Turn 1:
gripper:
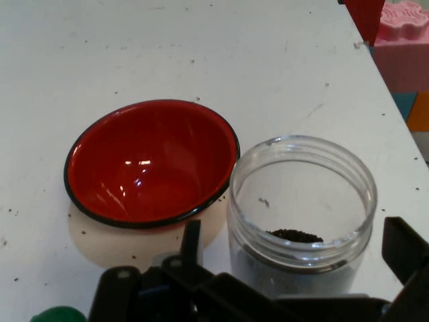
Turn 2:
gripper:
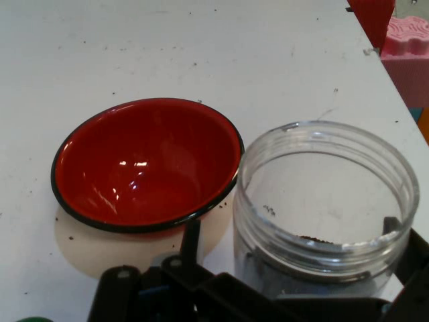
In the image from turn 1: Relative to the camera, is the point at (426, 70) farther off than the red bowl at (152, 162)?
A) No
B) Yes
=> B
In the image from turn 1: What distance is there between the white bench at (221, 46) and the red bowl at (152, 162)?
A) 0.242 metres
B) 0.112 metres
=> A
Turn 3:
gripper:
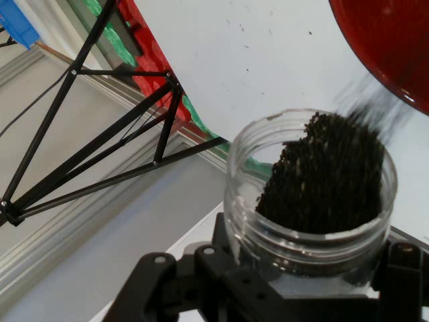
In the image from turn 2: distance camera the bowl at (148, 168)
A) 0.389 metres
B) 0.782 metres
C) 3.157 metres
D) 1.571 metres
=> A
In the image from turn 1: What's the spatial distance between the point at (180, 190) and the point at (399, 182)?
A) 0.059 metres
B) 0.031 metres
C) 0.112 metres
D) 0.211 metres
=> D
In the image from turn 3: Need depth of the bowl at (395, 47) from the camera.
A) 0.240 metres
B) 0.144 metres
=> A
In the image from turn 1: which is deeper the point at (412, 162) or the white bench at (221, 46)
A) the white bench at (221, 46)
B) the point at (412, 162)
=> A
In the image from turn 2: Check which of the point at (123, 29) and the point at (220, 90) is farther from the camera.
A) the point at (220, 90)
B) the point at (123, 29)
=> B
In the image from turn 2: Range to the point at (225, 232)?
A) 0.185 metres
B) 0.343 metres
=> B
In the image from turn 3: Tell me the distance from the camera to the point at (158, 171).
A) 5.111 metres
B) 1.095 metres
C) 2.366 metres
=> B
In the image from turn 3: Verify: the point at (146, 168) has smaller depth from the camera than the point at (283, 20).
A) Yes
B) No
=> B
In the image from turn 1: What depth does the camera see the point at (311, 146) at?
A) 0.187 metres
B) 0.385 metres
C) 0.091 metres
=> A
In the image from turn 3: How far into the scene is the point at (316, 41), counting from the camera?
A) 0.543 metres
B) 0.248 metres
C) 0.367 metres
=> C
